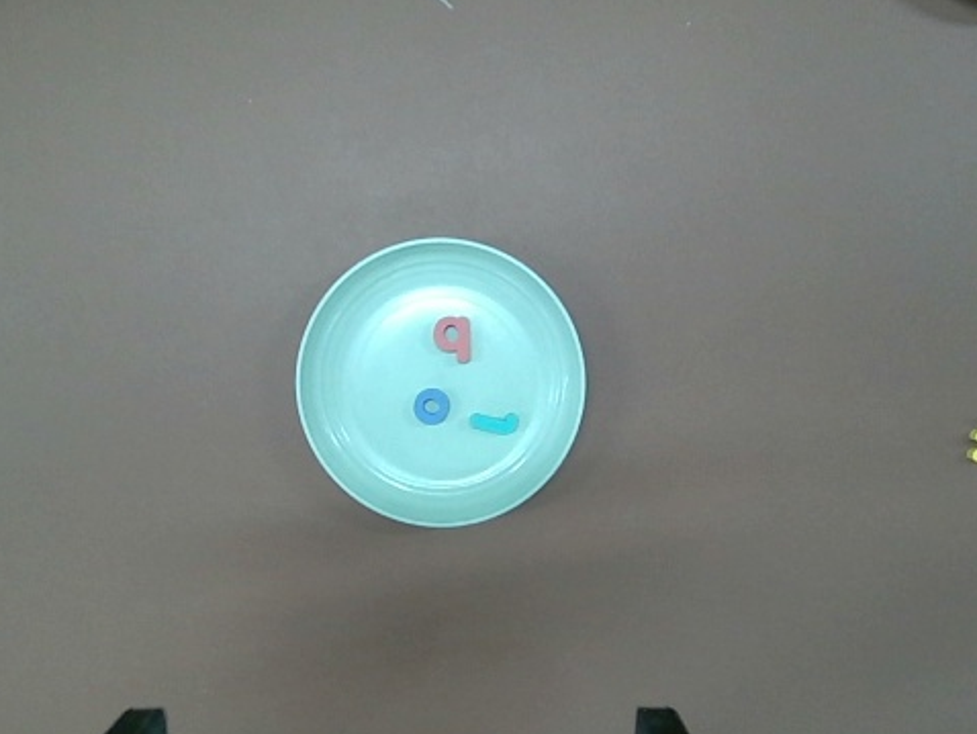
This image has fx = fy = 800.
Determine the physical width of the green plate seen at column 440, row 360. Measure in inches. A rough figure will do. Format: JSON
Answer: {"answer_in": 8}
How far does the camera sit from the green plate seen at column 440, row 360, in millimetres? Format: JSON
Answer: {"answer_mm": 560}
